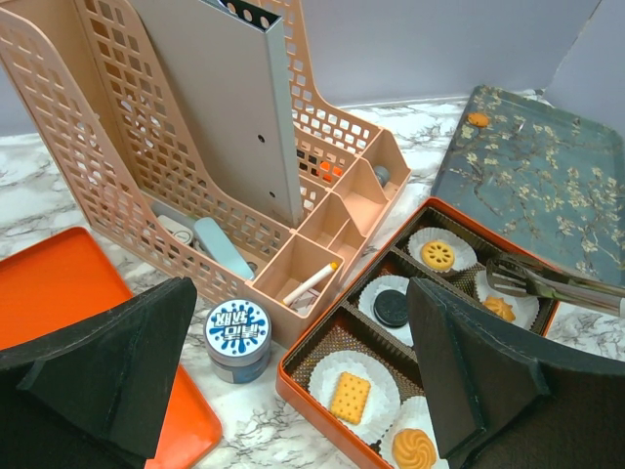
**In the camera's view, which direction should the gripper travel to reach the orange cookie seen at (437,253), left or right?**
Right

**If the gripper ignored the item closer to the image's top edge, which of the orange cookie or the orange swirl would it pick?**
The orange swirl

